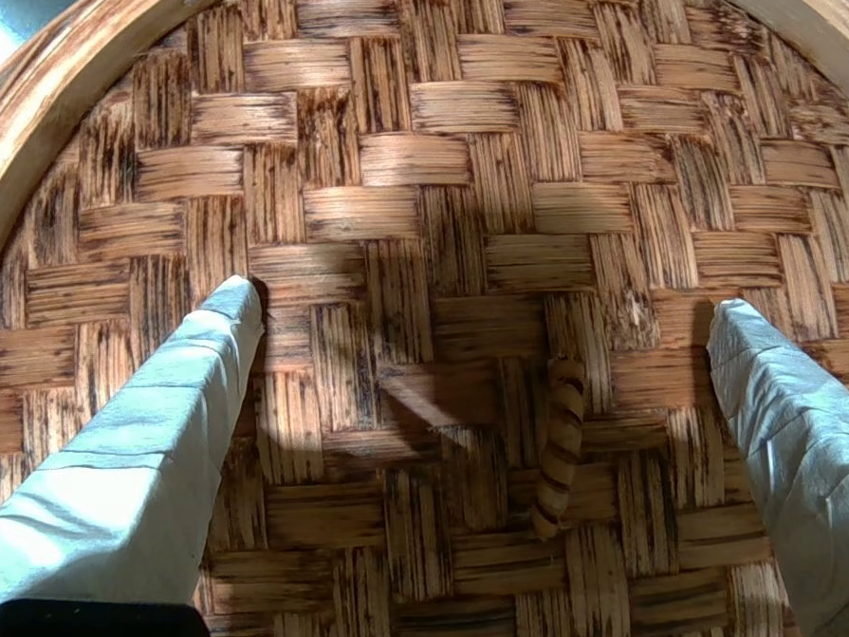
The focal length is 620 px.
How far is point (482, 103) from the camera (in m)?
0.144
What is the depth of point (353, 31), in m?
0.145
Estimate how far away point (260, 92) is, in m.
0.141
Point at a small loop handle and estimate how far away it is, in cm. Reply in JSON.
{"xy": [560, 444], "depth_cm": 13.3}
